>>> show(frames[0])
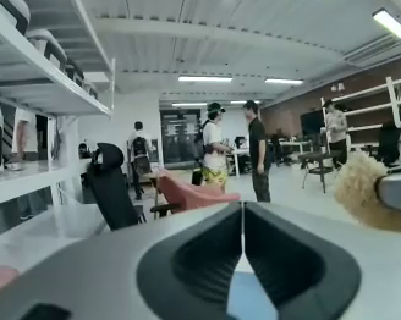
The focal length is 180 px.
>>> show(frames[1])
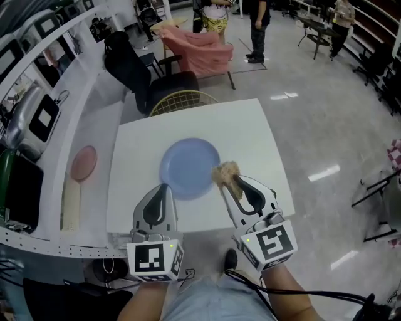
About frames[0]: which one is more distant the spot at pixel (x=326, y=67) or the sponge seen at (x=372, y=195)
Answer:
The spot at pixel (x=326, y=67)
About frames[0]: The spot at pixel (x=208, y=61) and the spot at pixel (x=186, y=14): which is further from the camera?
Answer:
The spot at pixel (x=208, y=61)
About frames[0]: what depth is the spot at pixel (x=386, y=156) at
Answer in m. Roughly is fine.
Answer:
~2.5 metres
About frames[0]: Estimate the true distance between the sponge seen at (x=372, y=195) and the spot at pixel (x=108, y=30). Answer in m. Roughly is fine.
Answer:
~3.0 metres
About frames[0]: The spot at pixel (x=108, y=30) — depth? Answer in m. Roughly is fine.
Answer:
~2.1 metres
